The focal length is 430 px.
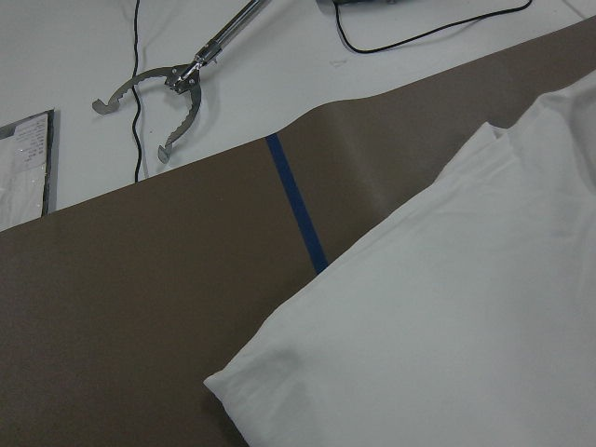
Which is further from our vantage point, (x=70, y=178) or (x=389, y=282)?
(x=70, y=178)

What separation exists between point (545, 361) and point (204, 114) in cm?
44.6

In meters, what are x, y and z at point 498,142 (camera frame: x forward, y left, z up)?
(0.323, -0.149, 0.063)

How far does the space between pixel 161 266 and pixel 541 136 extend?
11.73 inches

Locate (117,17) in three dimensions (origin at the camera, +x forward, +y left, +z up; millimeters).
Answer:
(674, 282, 326)

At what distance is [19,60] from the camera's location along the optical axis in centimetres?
66.1

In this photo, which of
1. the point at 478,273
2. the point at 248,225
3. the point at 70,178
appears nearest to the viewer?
the point at 478,273

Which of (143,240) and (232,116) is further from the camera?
(232,116)

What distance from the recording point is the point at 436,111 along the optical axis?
1.148 feet

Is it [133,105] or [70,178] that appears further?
[133,105]

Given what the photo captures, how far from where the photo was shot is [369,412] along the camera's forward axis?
248mm

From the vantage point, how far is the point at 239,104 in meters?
0.536

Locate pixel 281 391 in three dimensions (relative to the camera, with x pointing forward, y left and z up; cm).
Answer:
(26.2, 1.0, -10.0)

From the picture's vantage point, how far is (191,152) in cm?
50.9

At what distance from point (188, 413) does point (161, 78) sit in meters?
0.460

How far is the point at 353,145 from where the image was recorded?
1.128 feet

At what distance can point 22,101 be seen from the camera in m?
0.609

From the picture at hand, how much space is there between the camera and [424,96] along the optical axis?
36.0 centimetres

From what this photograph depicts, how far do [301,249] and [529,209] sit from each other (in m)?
0.158

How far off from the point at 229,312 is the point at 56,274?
5.76 inches

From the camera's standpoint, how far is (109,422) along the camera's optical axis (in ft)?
0.886

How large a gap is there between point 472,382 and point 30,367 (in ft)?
0.948

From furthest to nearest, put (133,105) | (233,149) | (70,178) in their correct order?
1. (133,105)
2. (70,178)
3. (233,149)
